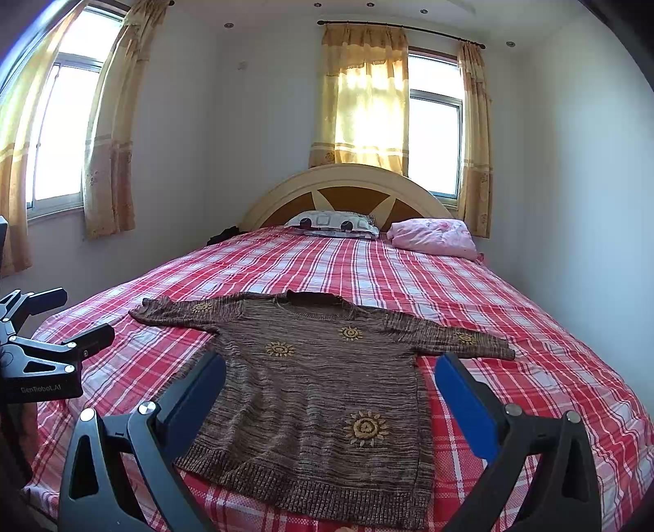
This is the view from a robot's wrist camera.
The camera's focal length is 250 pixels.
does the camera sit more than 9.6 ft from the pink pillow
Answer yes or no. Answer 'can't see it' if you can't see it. no
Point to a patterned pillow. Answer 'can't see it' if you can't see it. (333, 223)
